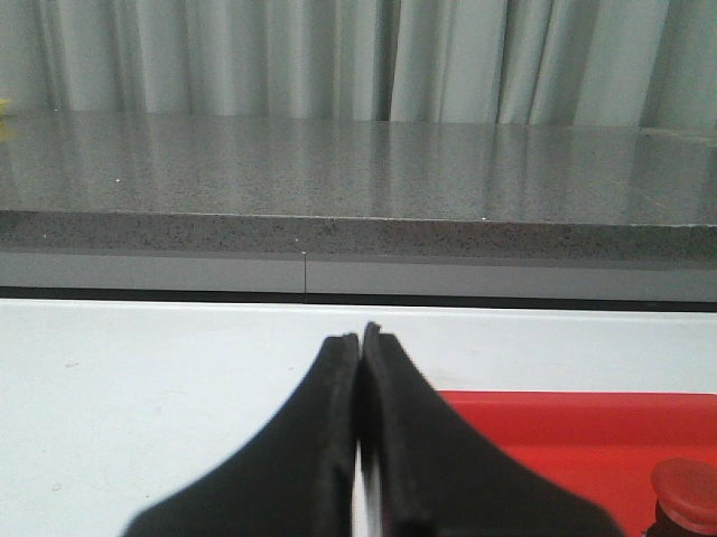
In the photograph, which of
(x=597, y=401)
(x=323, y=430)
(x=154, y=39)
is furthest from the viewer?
(x=154, y=39)

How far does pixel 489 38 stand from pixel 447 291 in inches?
25.67

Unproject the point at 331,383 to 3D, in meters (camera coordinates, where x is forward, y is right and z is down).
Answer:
(0.098, -0.005, 0.025)

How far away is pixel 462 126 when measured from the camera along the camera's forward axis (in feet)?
3.502

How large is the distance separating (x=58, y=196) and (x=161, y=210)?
5.11 inches

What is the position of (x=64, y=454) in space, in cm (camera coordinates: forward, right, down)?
(37.0, -19.7, 14.1)

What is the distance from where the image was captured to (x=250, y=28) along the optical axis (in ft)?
3.514

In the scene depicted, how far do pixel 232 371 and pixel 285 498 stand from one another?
41.8 centimetres

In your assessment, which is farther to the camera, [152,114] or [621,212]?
[152,114]

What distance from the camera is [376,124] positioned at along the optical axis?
1070 millimetres

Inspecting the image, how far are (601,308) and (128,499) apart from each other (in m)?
0.475

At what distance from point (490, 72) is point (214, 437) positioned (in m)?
0.896

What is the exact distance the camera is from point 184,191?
606 mm

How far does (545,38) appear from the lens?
1.058 metres

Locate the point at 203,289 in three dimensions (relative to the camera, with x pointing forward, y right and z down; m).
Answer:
(0.581, -0.165, 0.048)

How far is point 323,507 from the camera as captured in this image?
62mm

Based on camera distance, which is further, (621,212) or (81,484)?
(621,212)

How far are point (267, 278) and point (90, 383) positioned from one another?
0.633 ft

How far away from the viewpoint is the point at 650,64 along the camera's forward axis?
3.524 feet

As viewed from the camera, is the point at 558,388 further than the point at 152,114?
No

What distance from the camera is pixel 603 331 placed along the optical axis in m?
0.537

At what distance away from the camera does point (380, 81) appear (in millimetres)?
1086

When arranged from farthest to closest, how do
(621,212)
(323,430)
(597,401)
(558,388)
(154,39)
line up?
(154,39) → (621,212) → (558,388) → (597,401) → (323,430)
